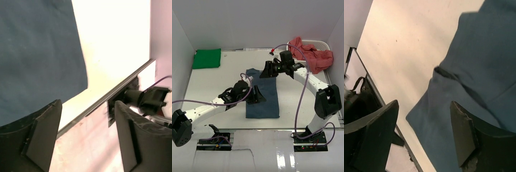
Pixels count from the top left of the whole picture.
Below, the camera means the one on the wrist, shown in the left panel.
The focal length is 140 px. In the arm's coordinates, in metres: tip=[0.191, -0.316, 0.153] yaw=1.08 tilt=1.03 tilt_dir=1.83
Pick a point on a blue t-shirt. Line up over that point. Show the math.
Blue t-shirt: pixel (27, 53)
Spot straight below the gripper: (31, 85)
Error right in the picture: about -0.001 m
Error up in the picture: about 0.049 m
Picture right, in the arm's axes = (cos(yaw), sin(yaw)) = (cos(1.08), sin(1.08)) = (0.471, 0.882)
Picture up, in the arm's axes = (-sin(yaw), cos(yaw)) = (-0.882, 0.471)
Move = error right * picture right + error up * picture up = -0.001 * (0.471, 0.882) + 0.049 * (-0.882, 0.471) = (-0.044, 0.022) m
New position = tip + move = (0.191, -0.316) + (-0.044, 0.022) = (0.147, -0.294) m
Distance to move = sqrt((-0.044)^2 + 0.022^2) = 0.049 m
Lined up before moving (within 0.02 m)? 0.049 >= 0.02, so no
